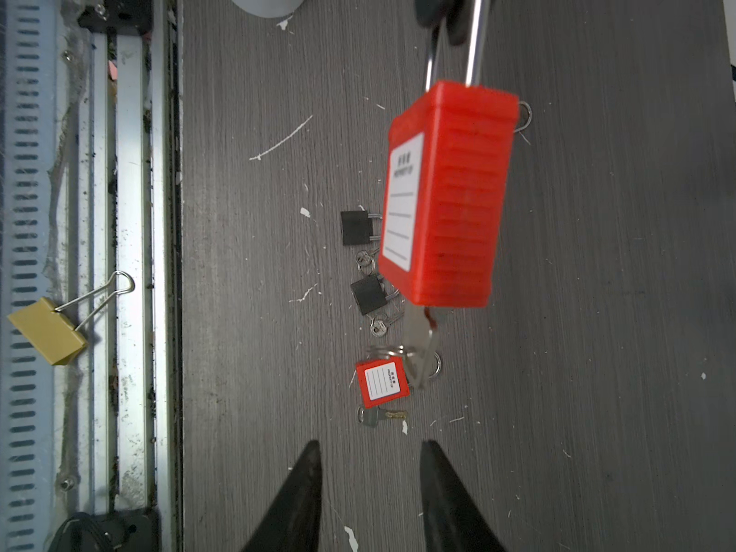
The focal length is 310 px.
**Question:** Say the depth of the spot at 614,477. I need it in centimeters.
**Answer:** 34.9

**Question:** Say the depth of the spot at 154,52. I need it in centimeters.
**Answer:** 31.1

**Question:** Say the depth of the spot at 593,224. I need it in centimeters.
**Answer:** 37.2

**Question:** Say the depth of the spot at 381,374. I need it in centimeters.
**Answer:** 29.8

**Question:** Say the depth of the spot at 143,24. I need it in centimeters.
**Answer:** 30.5

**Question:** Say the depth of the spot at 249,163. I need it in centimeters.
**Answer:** 31.7

